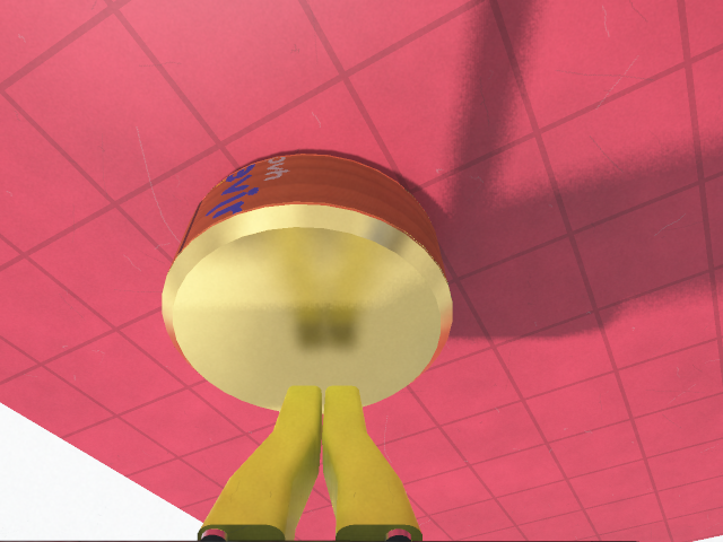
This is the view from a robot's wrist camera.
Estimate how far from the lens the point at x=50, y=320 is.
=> about 18.8cm
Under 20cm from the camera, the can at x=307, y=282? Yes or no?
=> yes
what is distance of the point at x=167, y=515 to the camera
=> about 29.5cm
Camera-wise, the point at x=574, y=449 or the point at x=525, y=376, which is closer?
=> the point at x=525, y=376
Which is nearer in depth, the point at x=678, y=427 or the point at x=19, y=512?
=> the point at x=678, y=427
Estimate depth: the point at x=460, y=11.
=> about 12.5cm
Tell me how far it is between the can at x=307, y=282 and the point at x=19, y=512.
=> about 27.3cm
